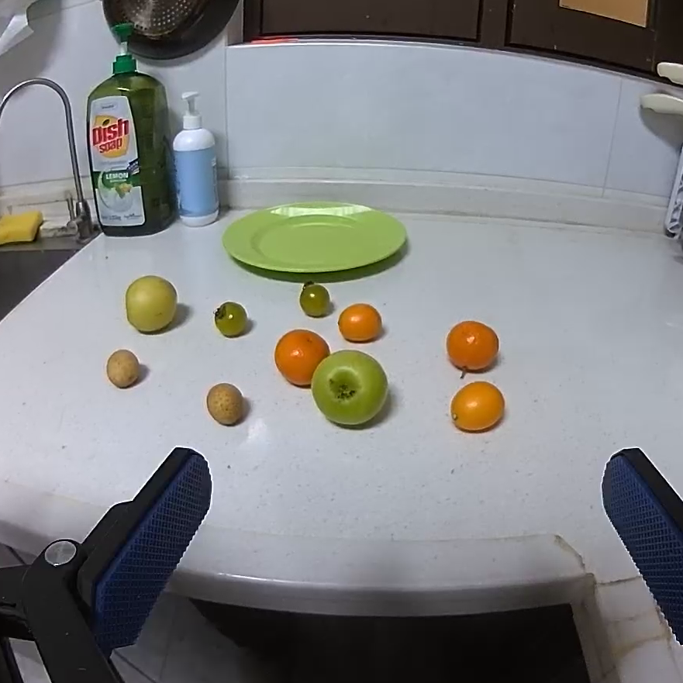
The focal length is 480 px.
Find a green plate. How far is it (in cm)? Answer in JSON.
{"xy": [303, 235], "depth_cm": 58.5}
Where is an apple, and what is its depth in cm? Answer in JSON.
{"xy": [350, 382], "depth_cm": 29.5}
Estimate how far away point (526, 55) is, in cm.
62.8
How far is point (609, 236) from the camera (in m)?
0.68
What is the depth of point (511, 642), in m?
0.20
